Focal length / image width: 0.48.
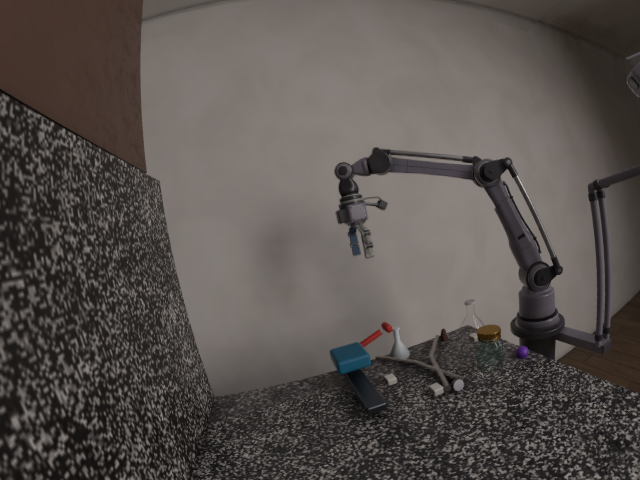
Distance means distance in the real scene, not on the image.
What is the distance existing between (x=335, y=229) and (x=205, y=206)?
58.6 centimetres

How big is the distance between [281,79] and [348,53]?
387 mm

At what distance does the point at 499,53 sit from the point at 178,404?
2398 millimetres

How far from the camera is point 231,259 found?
129.8 cm

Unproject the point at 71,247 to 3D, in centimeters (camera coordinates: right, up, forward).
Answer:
(-29.0, -0.9, 27.8)

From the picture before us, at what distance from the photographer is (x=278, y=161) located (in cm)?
132.9

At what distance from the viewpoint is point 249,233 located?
4.300ft

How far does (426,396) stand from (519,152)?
5.513 feet

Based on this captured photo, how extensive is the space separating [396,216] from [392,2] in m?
1.32

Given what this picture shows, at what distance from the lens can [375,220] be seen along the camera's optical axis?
1.40 meters

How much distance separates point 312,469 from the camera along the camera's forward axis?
0.39 m

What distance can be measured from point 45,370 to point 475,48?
2.26 metres

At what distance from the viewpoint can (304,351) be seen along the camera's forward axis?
1.35 metres

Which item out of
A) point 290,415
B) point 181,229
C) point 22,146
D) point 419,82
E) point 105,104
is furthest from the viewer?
point 419,82

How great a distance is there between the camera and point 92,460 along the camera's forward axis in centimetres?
19.1

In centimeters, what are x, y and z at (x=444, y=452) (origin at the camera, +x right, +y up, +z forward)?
(18.7, -31.9, 35.9)

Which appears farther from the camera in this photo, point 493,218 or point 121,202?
point 493,218

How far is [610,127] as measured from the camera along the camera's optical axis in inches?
71.13

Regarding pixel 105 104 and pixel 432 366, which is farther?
pixel 432 366

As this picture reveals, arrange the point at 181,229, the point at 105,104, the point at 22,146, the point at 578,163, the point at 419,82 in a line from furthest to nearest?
1. the point at 578,163
2. the point at 419,82
3. the point at 181,229
4. the point at 105,104
5. the point at 22,146

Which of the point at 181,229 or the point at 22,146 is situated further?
the point at 181,229

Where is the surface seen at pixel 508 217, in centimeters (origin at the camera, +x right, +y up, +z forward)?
(48.8, 5.8, 69.2)

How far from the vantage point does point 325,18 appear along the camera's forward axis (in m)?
1.36
